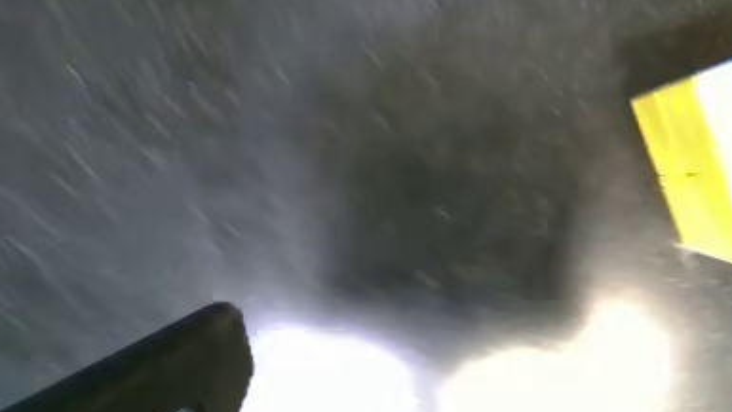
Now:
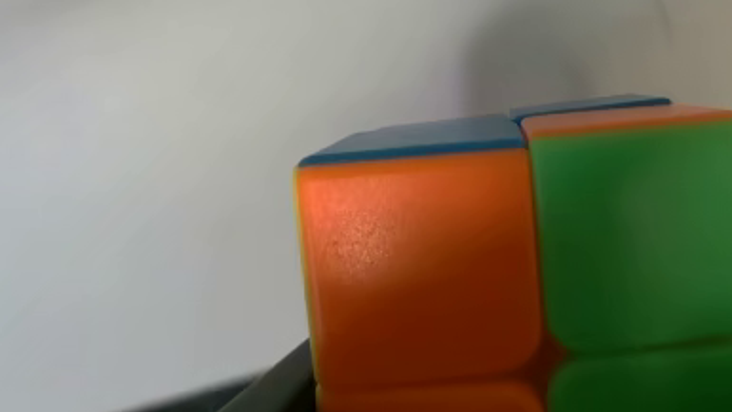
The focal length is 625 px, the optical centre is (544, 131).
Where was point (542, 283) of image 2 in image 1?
moved
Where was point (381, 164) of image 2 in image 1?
moved
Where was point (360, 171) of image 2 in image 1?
moved
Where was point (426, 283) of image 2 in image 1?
moved
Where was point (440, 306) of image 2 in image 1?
moved
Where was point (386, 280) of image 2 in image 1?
moved
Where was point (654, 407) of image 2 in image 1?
moved
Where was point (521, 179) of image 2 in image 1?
moved
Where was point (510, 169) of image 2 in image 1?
moved
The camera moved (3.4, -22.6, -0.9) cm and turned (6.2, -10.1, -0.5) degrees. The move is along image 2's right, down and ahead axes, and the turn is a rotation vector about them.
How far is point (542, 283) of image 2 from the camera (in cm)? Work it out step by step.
Same point in image 1: it moved, so can't triangulate
Depth ≈ 7.7 cm
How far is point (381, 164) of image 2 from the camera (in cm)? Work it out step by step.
Same point in image 1: it moved, so can't triangulate
Depth ≈ 7.6 cm
